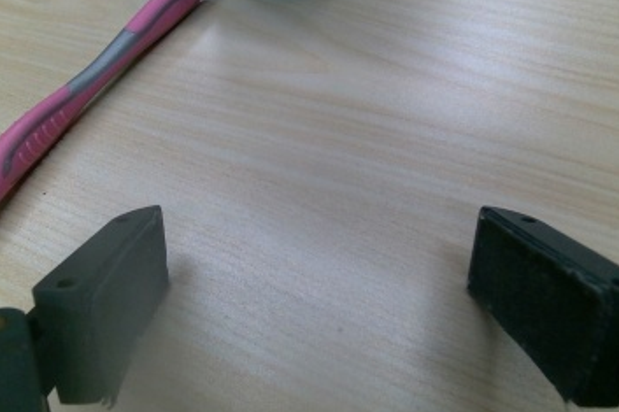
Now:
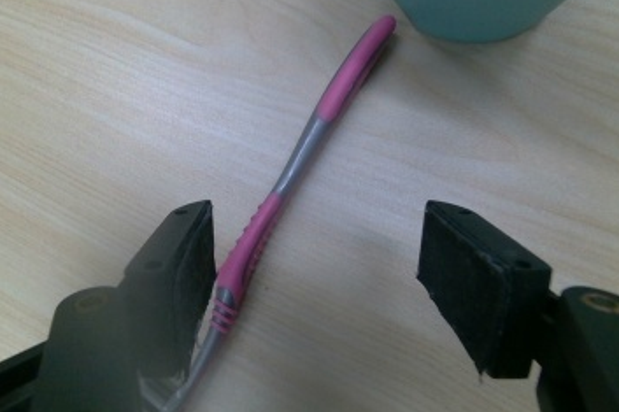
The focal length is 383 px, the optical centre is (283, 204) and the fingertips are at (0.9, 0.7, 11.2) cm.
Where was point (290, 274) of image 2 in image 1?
[77, 177]
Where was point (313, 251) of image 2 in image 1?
[108, 155]
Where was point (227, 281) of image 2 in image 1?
out of view
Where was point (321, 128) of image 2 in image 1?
[131, 40]
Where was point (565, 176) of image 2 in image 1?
[372, 82]
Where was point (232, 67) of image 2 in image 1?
[63, 16]
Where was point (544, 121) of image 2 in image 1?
[350, 45]
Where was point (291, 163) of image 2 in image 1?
[95, 64]
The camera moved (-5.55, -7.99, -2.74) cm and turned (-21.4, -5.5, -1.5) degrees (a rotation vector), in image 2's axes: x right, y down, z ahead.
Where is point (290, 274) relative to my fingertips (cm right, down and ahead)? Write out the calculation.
In image 1: (77, 177)
Lens distortion: small
Without the rotation = (77, 177) rotated by (21.4, 5.5, 1.5) degrees = (107, 22)
Disparity in y = 22 - 274 = -252 px
Pixels from centre = 22 - 204 = -182 px
Depth = (focal length × move down - pixels from centre × move ahead) / disparity = (383 × (-7.99) - (-182) × (-2.74)) / (-252) = (-3060.17 - 498.68) / (-252) = -3558.85 / (-252) = 14.1 cm
Right of the camera = (x - centre x) × depth / focal length = (290 - 283) × 14.1 / 383 = 0.3 cm
Down from the camera = (y - centre y) × depth / focal length = (274 - 204) × 14.1 / 383 = 2.6 cm
Offset = (right, down, depth) - fingertips = (0.3, 2.6, 14.1) - (0.9, 0.7, 11.2) = (-0.6, 1.9, 2.9) cm
Between the fingers? no
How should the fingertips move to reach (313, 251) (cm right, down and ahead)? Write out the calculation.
In image 1: (108, 155)
Lens distortion: small
Without the rotation = (108, 155) rotated by (21.4, 5.5, 1.5) degrees = (135, -5)
Disparity in y = -5 - 251 = -256 px
Pixels from centre = -5 - 204 = -209 px
Depth = (focal length × move down - pixels from centre × move ahead) / disparity = (383 × (-7.99) - (-209) × (-2.74)) / (-256) = (-3060.17 - 572.66) / (-256) = -3632.83 / (-256) = 14.2 cm
Right of the camera = (x - centre x) × depth / focal length = (313 - 283) × 14.2 / 383 = 1.1 cm
Down from the camera = (y - centre y) × depth / focal length = (251 - 204) × 14.2 / 383 = 1.7 cm
Offset = (right, down, depth) - fingertips = (1.1, 1.7, 14.2) - (0.9, 0.7, 11.2) = (0.2, 1.0, 3.0) cm
Between the fingers? no
